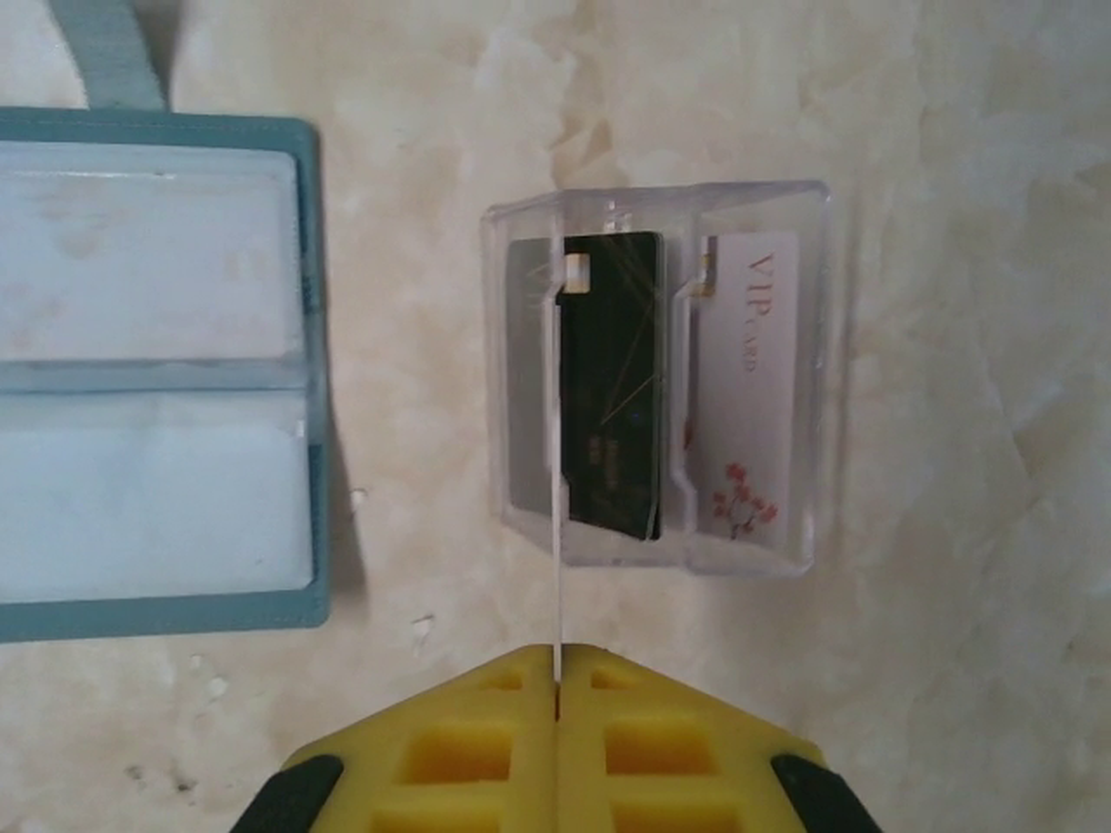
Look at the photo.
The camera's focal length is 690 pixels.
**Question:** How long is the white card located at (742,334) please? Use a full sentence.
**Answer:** The estimate for the length of the white card located at (742,334) is 0.083 m.

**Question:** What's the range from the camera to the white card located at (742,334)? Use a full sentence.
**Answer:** In this image, the depth of the white card located at (742,334) is roughly 0.182 m.

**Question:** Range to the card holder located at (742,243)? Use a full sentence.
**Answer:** The card holder located at (742,243) sits 0.178 m from the camera.

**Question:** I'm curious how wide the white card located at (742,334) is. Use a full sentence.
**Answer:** For the white card located at (742,334), the width is 0.027 m.

